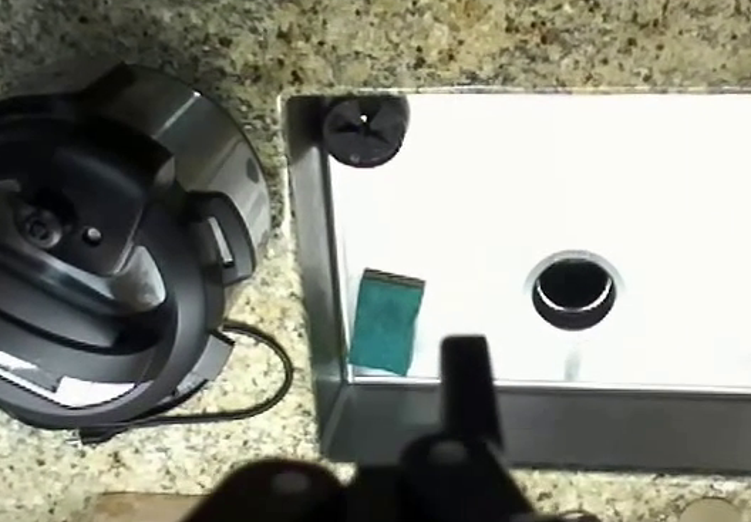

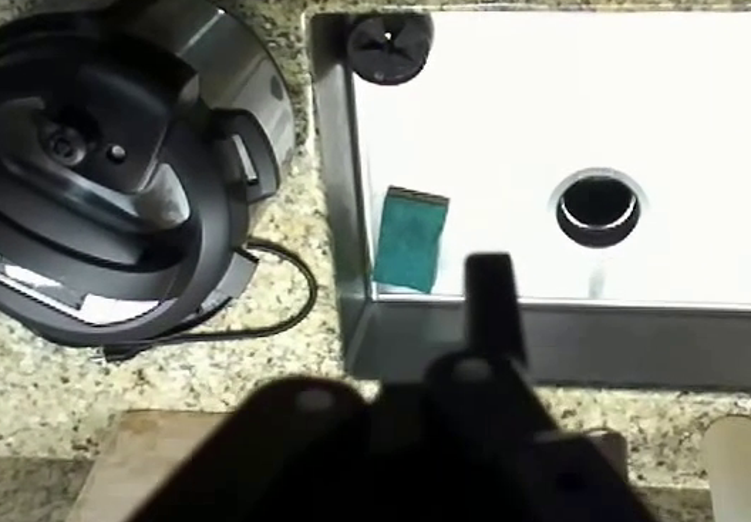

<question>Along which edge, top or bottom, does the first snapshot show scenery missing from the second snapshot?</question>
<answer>top</answer>
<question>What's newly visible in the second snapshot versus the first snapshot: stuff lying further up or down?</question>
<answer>down</answer>
